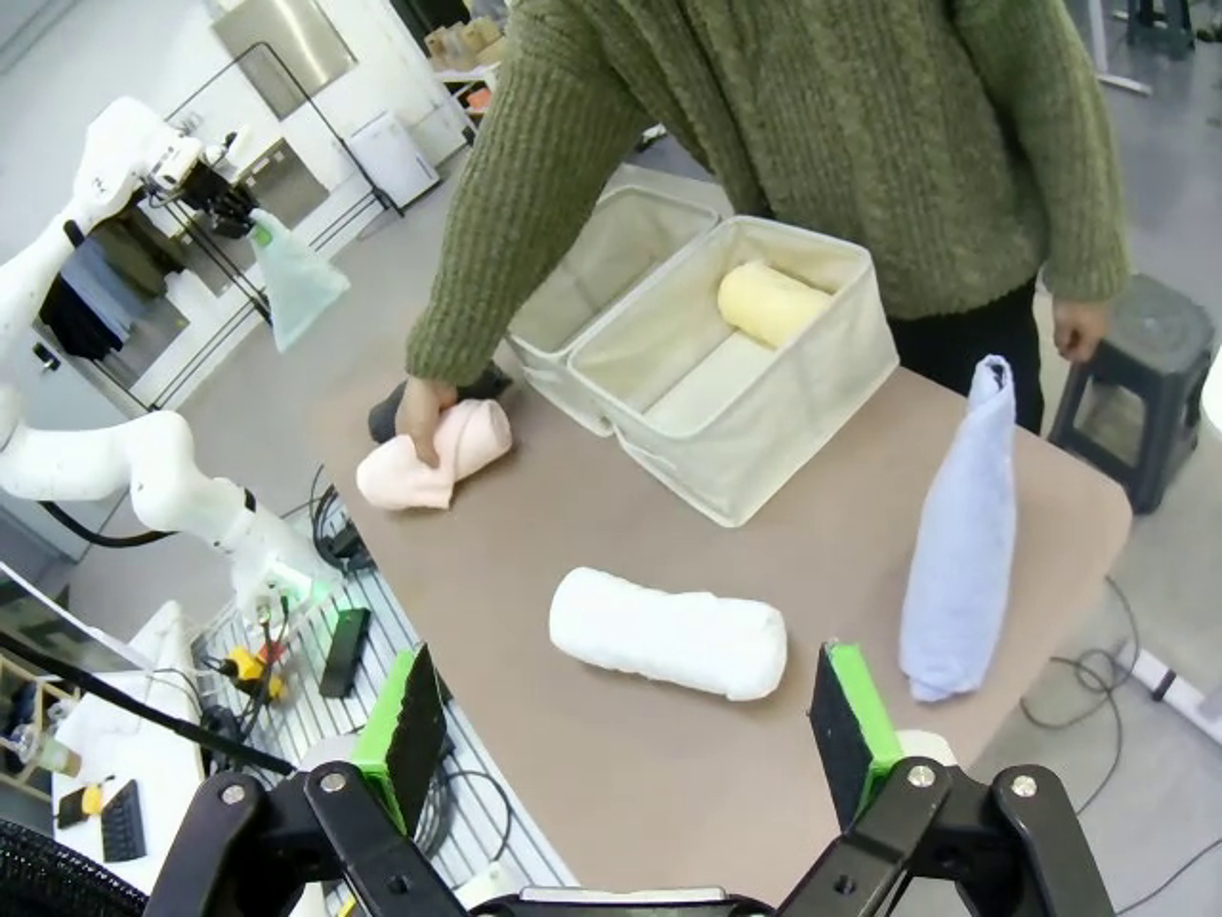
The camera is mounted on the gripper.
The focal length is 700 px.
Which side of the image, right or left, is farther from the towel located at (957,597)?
left

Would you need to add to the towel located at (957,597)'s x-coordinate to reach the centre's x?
no

